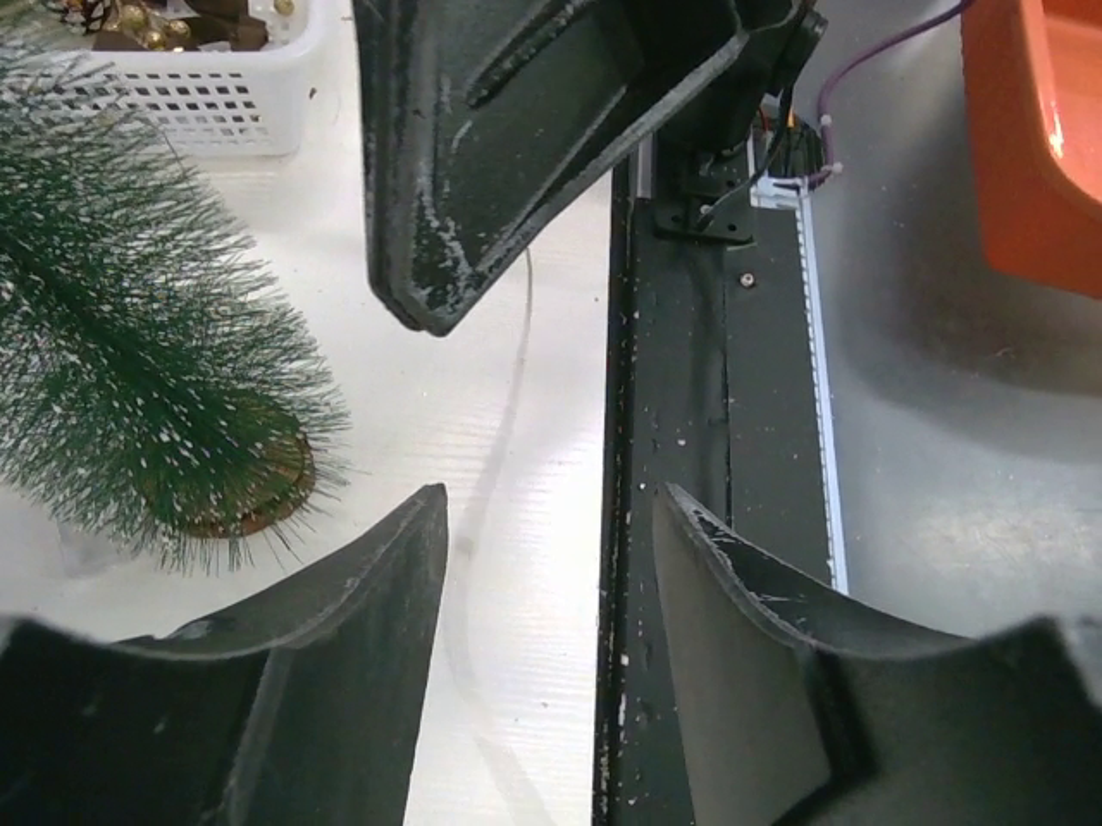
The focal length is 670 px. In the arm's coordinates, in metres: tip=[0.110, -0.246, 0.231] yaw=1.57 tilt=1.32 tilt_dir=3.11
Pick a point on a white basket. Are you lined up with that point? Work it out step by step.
White basket: at (219, 104)
Going straight down, the gripper lands at: (509, 633)
Offset right in the picture ≈ -0.174 m
Offset up in the picture ≈ 0.277 m
Picture right, in the arm's axes = (cos(yaw), sin(yaw)) = (cos(1.57), sin(1.57)) = (0.001, 1.000)
Picture up, in the arm's axes = (-sin(yaw), cos(yaw)) = (-1.000, 0.001)
Move = offset right × picture right + offset up × picture up = -0.174 × (0.001, 1.000) + 0.277 × (-1.000, 0.001) = (-0.277, -0.174) m
New position = tip + move = (0.110, -0.246) + (-0.277, -0.174) = (-0.167, -0.420) m
Distance to move = √((-0.277)² + (-0.174)²) = 0.327 m
Lined up (within 0.02 m)? 0.327 ≥ 0.02, so no
